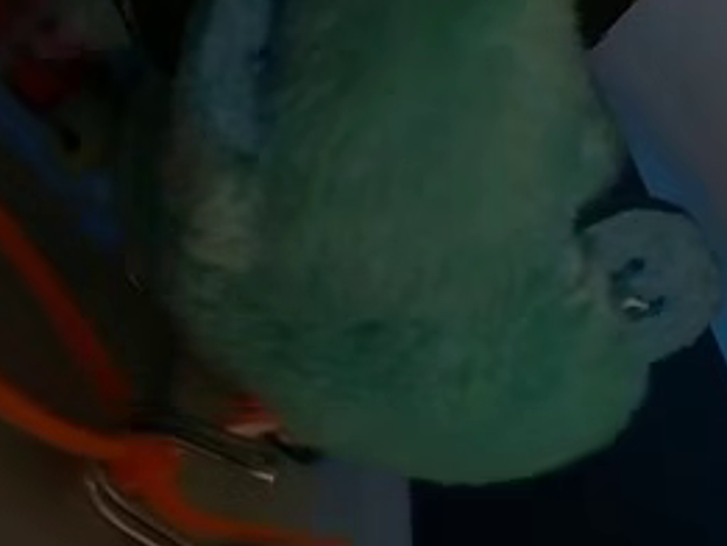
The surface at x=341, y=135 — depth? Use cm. 7.9
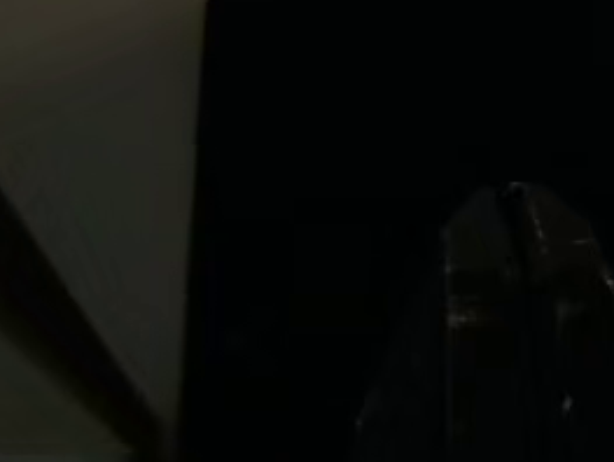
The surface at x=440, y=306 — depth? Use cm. 8.4
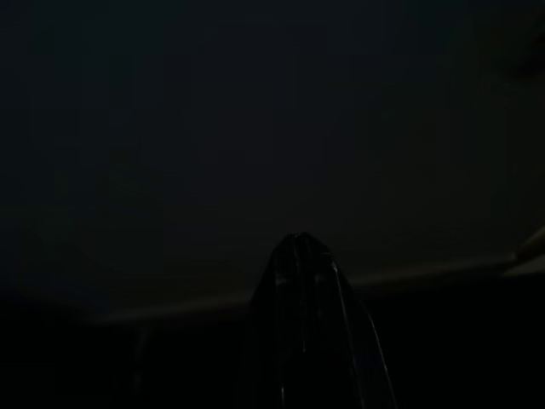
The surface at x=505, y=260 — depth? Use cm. 78.3
